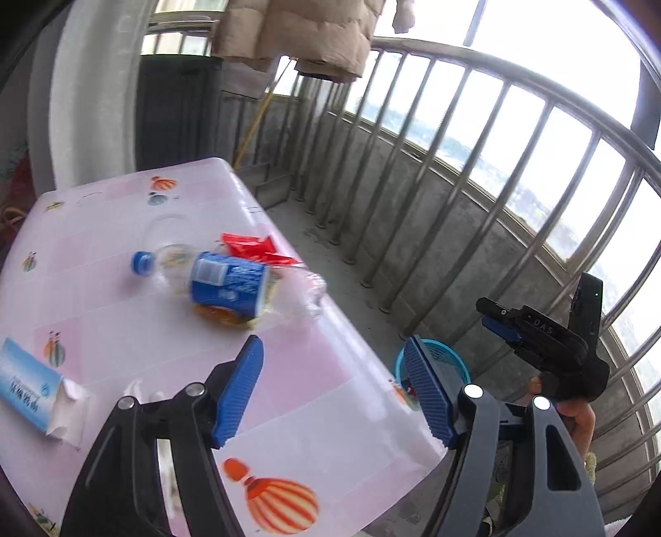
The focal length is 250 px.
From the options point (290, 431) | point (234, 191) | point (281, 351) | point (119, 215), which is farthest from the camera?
point (234, 191)

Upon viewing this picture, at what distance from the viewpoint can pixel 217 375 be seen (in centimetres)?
7.9

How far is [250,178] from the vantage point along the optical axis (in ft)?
4.317

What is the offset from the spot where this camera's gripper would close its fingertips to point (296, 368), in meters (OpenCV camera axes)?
(-0.036, 0.063, 0.130)

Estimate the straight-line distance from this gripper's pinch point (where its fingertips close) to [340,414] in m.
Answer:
0.149

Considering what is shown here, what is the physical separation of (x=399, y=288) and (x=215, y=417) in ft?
3.291

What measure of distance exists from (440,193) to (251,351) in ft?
2.885

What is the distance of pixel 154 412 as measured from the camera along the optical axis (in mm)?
61

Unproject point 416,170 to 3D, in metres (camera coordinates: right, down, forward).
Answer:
(0.321, -0.400, 0.853)

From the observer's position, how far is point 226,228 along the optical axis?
1.301ft

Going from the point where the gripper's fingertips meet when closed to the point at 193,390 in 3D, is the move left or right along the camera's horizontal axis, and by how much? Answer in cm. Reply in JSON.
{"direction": "left", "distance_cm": 4.4}

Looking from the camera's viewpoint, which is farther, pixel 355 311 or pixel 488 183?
pixel 355 311

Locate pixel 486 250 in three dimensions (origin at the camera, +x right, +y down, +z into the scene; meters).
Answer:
(0.507, -0.088, 0.711)

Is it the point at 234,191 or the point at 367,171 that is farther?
the point at 367,171

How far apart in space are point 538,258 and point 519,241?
8.3 cm

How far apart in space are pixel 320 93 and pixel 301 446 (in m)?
1.557

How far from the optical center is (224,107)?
1170 millimetres

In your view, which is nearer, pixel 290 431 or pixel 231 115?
pixel 290 431

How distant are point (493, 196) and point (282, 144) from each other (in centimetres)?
139.4

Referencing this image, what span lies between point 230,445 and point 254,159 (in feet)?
5.582

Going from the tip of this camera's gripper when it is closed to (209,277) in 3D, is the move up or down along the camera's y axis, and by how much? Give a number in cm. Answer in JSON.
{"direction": "up", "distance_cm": 3.5}

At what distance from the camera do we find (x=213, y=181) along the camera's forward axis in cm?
50.2

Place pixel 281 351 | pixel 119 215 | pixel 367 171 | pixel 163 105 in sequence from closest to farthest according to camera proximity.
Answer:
pixel 281 351 → pixel 119 215 → pixel 163 105 → pixel 367 171

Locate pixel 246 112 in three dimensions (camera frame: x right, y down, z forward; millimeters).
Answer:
(-514, -1015, 1257)

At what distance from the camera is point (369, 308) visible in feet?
3.415

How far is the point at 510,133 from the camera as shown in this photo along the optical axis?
0.495 meters

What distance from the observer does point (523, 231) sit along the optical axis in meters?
0.589
